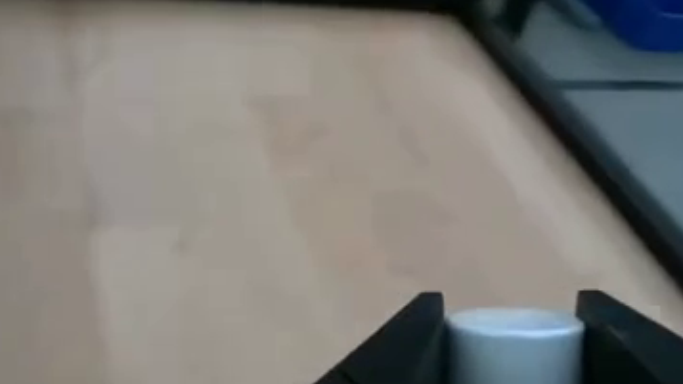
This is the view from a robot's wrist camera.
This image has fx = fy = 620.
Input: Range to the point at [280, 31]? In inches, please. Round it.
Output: 18in
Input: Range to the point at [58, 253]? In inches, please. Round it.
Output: 11in
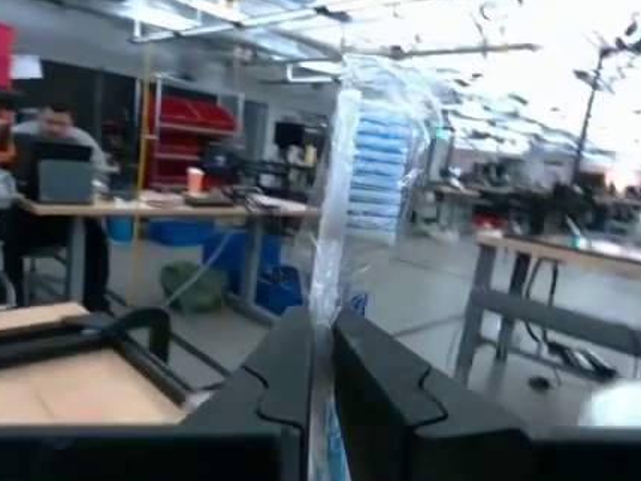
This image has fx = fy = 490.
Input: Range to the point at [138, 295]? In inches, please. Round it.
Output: 117in
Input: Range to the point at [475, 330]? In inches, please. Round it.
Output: 101in
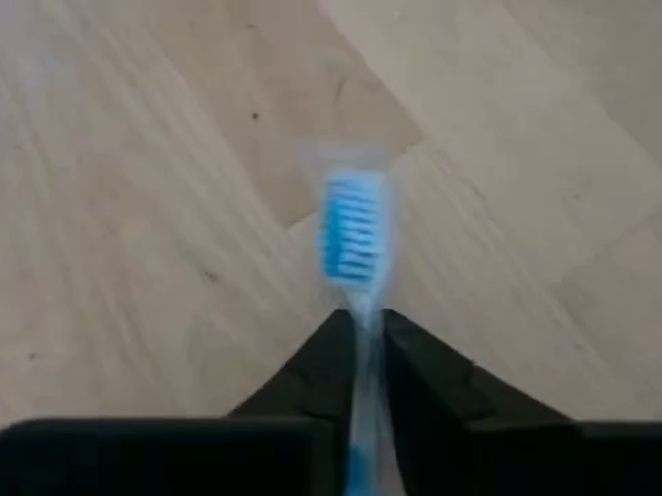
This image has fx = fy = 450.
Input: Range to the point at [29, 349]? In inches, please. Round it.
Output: 4in
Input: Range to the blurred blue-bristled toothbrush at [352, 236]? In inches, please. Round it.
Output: 4in
